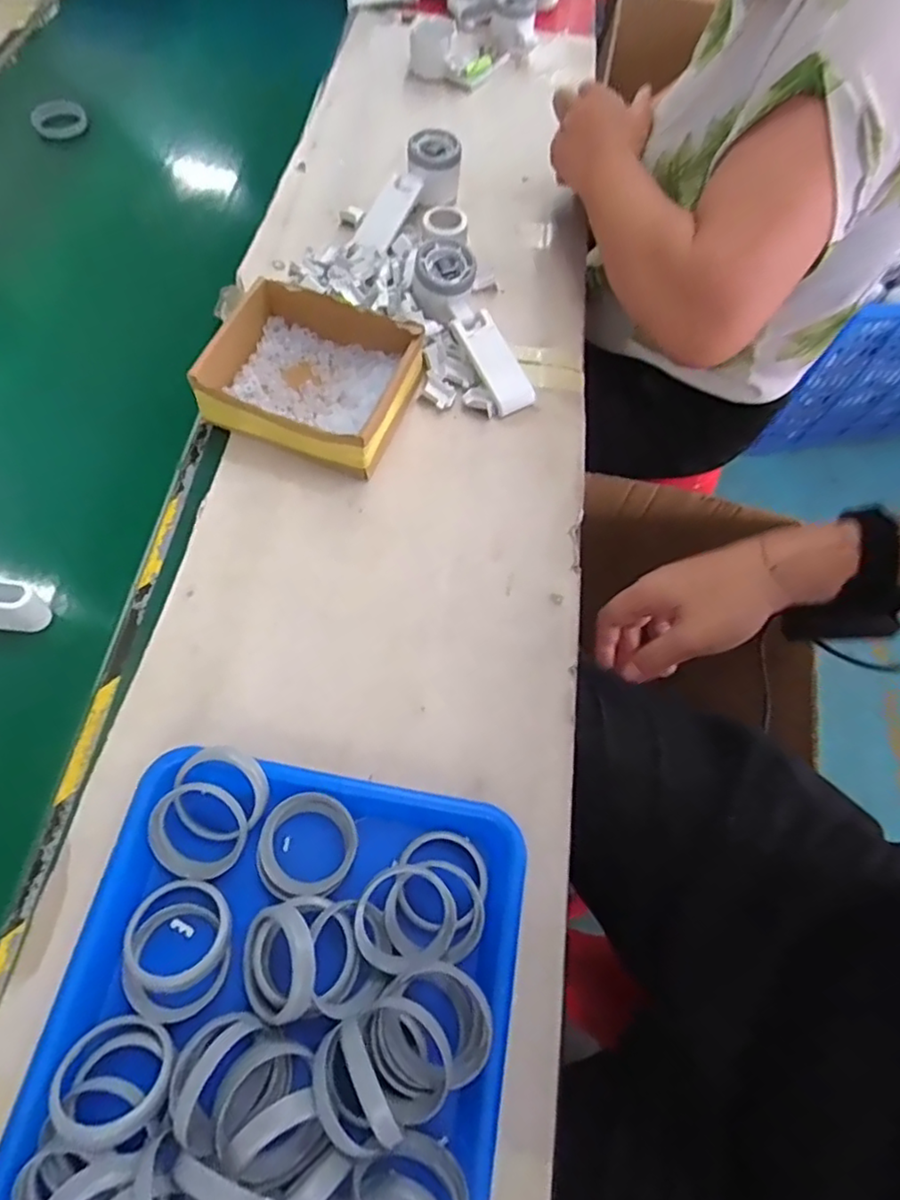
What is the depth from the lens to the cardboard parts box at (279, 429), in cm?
54.9
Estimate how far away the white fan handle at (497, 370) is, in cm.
57.9
